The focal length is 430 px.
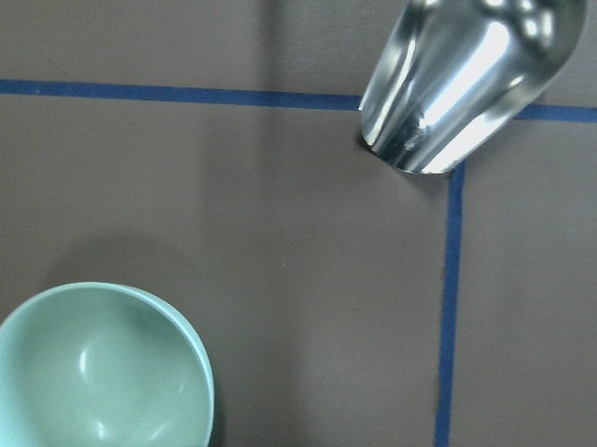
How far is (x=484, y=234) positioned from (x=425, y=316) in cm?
6.8

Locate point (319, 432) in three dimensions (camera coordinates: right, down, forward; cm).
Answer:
(1.4, 14.5, 29.7)

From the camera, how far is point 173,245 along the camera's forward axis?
29.7 centimetres

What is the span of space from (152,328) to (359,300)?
14.1 cm

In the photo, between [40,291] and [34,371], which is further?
[40,291]

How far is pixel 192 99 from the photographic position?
11.56 inches

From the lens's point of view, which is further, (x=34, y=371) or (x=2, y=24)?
(x=2, y=24)

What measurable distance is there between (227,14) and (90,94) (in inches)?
4.28

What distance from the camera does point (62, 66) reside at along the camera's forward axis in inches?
11.67

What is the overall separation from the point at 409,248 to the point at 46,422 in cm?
26.6

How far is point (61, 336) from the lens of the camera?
27.9 cm

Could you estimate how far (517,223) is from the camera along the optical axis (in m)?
0.29

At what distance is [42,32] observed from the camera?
0.30 m

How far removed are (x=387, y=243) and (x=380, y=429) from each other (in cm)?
12.8

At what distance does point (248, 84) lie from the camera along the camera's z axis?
11.49 inches

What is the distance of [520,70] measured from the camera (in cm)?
25.5

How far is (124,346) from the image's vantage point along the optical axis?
0.29m

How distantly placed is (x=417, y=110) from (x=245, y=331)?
0.18 meters

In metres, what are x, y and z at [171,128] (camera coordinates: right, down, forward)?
(-0.088, -0.064, 0.295)

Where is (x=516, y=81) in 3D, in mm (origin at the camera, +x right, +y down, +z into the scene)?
(129, -84, 256)
